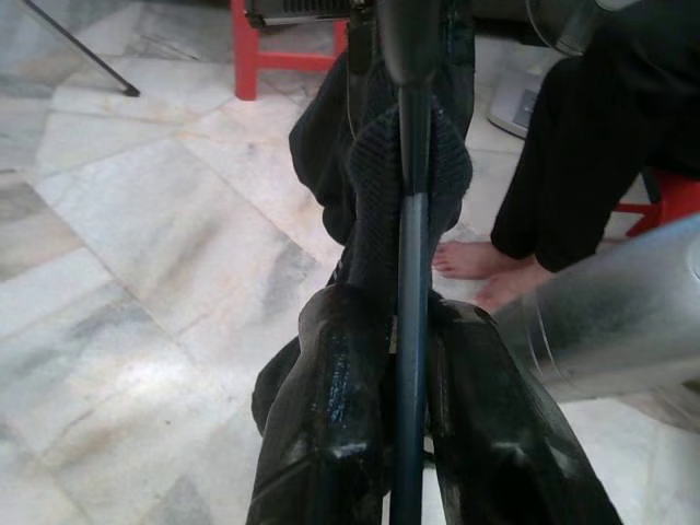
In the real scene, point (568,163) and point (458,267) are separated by 32.9 centimetres, point to point.
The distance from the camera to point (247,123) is 113.5 centimetres.
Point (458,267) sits 92.9 centimetres from the camera.
